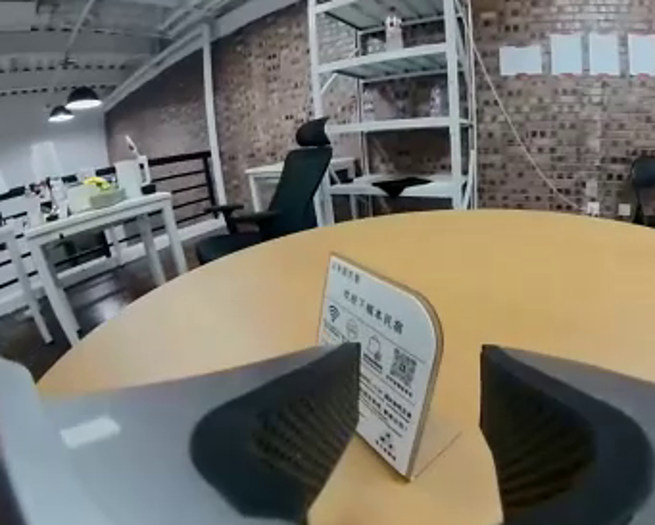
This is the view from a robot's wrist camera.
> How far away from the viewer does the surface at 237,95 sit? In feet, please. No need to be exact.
10 feet
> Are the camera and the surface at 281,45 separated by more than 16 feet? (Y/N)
N
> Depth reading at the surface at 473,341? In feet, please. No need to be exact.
1 foot
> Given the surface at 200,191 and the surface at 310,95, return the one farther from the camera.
The surface at 200,191
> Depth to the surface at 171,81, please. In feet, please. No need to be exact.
12 feet
